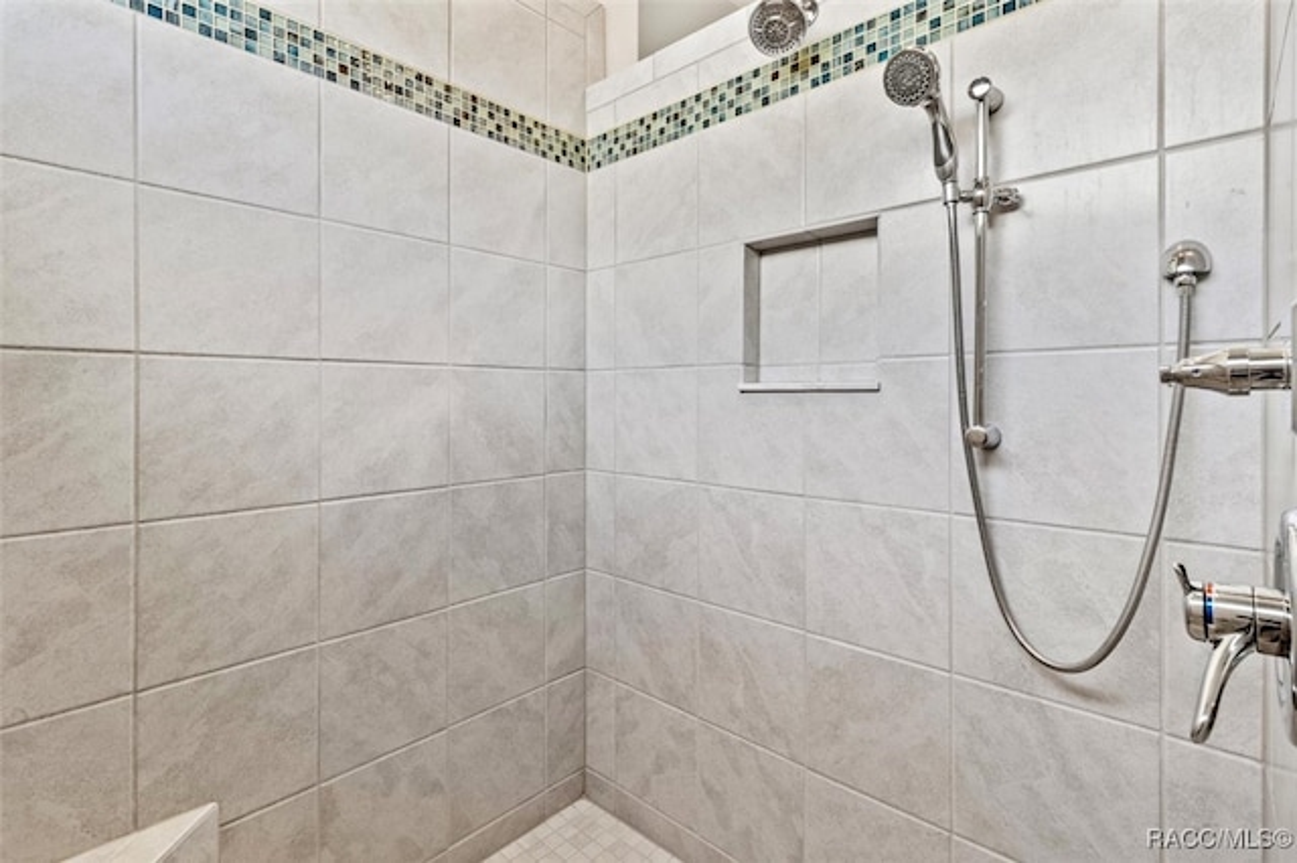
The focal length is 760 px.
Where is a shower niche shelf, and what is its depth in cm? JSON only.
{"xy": [811, 310], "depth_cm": 151.3}
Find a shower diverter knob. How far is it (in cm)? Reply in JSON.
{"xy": [1231, 635], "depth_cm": 65.9}
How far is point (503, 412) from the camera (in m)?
1.717
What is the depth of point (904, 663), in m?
1.340
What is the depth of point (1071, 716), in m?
1.173
